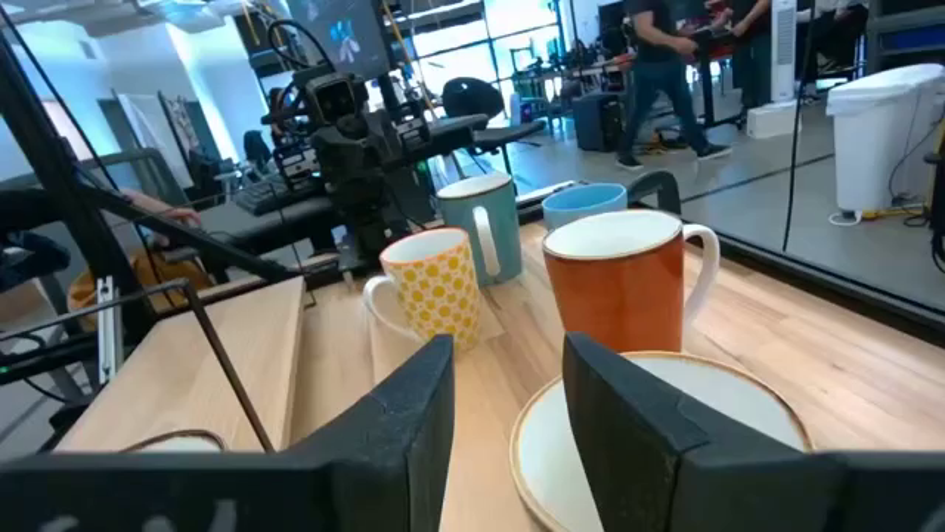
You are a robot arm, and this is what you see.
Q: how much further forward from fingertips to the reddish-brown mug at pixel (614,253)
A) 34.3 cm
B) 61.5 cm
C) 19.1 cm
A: C)
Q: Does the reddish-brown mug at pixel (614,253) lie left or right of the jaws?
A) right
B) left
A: A)
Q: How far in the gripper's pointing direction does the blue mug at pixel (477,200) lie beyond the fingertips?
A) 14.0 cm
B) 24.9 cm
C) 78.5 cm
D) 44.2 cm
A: D)
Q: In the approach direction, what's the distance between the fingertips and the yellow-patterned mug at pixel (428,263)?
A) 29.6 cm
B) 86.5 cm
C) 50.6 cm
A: A)
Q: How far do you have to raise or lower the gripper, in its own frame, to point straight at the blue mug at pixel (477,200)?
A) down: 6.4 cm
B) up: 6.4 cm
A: A)
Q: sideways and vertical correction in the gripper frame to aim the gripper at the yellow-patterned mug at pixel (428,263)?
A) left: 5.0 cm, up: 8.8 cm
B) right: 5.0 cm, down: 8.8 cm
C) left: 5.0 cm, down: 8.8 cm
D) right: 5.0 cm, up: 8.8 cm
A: C)
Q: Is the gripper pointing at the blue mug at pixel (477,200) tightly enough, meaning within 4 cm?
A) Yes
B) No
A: B)
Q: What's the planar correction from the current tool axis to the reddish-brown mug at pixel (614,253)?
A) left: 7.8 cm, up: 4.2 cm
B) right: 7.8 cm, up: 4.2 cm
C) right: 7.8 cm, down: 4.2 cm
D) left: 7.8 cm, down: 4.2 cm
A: C)
